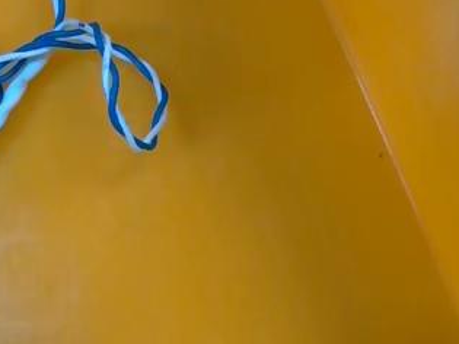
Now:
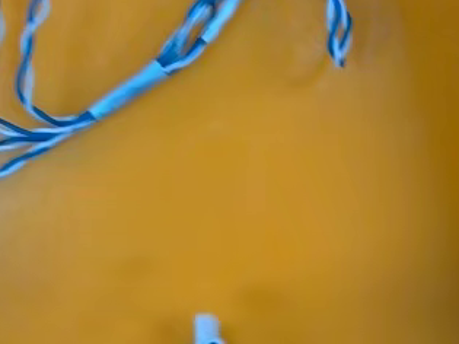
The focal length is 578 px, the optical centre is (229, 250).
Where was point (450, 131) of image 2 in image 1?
[314, 217]
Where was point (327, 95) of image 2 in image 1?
[150, 186]
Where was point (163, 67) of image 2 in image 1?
out of view
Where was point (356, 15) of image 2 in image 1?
[174, 88]
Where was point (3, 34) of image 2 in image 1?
out of view
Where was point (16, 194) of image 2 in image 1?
out of view
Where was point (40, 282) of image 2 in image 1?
out of view
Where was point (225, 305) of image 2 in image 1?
out of view
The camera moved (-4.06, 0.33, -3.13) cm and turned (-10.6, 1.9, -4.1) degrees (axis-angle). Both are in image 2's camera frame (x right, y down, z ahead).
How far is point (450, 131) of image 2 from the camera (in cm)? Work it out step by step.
Match in image 1: (314, 217)
Lens distortion: small
Without the rotation = (314, 217) rotated by (10.6, -1.9, 4.1) degrees = (303, 113)
Disparity in x = 303 − 450 = -147 px
Pixels from centre = 303 − 229 = 74 px
Depth = (focal length × move right − pixels from centre × move ahead) ÷ disparity = (578 × (-4.06) − 74 × (-3.13)) ÷ (-147) = (-2346.68 − (-231.62)) ÷ (-147) = -2115.06 ÷ (-147) = 14.4 cm
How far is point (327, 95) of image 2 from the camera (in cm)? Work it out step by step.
Match in image 1: (150, 186)
Lens distortion: small
Without the rotation = (150, 186) rotated by (10.6, -1.9, 4.1) degrees = (136, 67)
Disparity in x = 136 − 327 = -191 px
Pixels from centre = 136 − 229 = -93 px
Depth = (focal length × move right − pixels from centre × move ahead) ÷ disparity = (578 × (-4.06) − (-93) × (-3.13)) ÷ (-191) = (-2346.68 − 291.09) ÷ (-191) = -2637.77 ÷ (-191) = 13.8 cm
